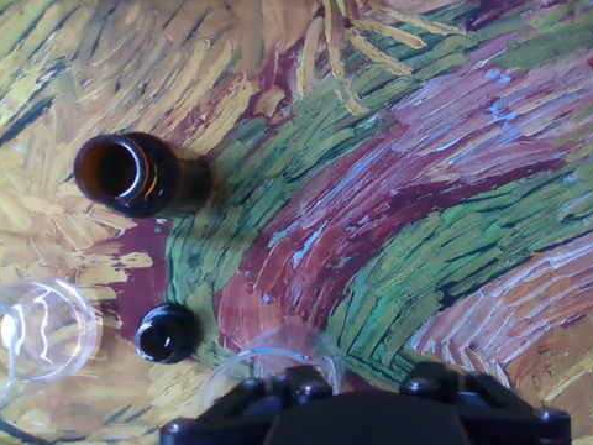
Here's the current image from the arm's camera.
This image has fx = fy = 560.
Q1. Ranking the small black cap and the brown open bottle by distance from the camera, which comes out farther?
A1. the small black cap

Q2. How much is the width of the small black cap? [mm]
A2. 43 mm

